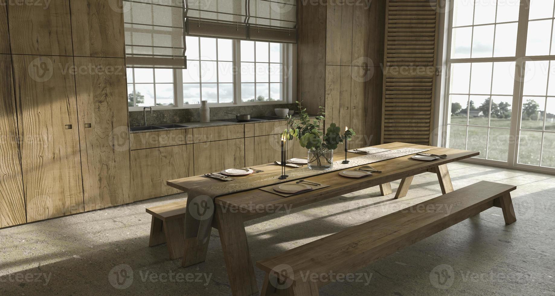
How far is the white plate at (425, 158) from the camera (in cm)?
382.6
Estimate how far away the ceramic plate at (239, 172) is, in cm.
323.0
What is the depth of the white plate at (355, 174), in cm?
314.8
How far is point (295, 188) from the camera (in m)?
2.729
